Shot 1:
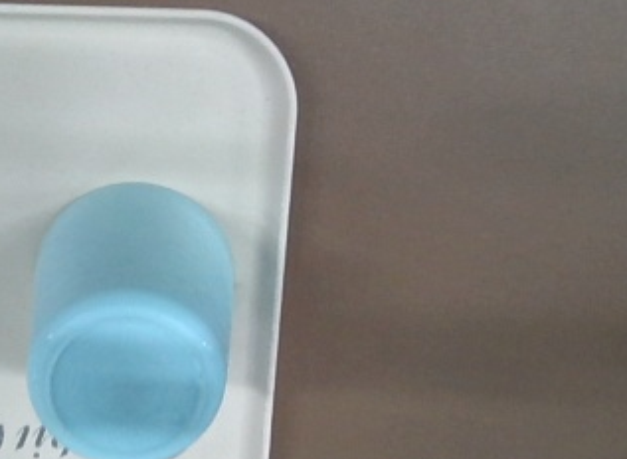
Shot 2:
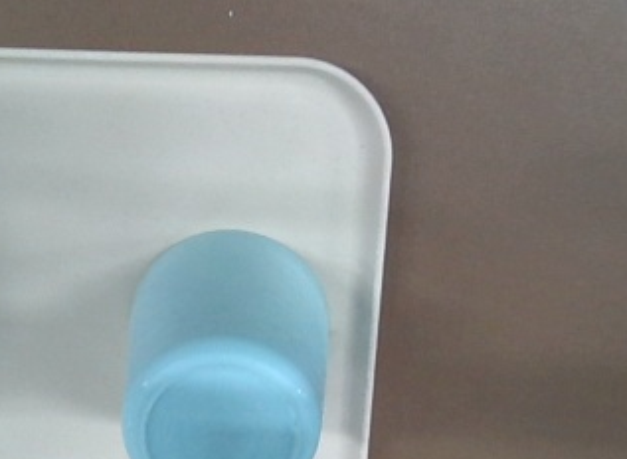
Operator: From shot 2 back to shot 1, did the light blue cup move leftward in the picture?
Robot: yes
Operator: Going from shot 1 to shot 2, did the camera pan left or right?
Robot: left
